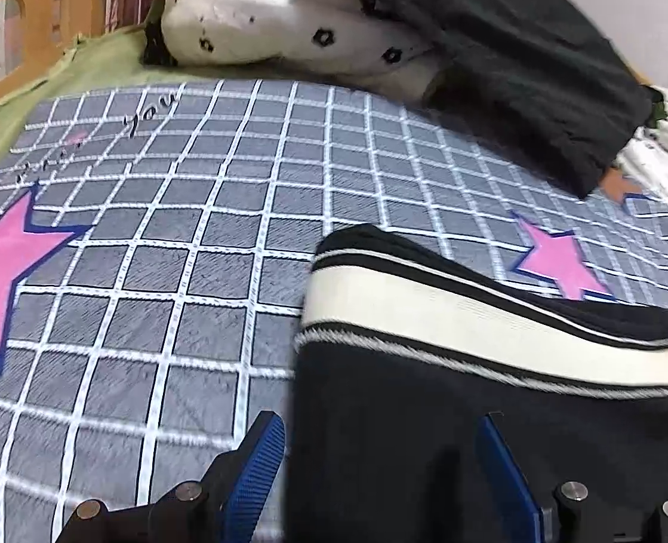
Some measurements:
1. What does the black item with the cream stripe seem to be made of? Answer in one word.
Fabric
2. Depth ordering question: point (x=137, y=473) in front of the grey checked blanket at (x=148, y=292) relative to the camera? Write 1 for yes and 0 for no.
1
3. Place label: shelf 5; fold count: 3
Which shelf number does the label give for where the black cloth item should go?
Shelf 5
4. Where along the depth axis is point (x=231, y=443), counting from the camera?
0.14 m
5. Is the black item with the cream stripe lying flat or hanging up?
It is lying flat on the checked cover.
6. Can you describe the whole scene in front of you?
You are looking at a bed with a grey and white checked cover decorated with pink stars. A black cloth item with a cream stripe lies on it near your gripper's two blue-padded fingers. At the back there is a pale patterned item with dark flower shapes and another piece of dark cloth.
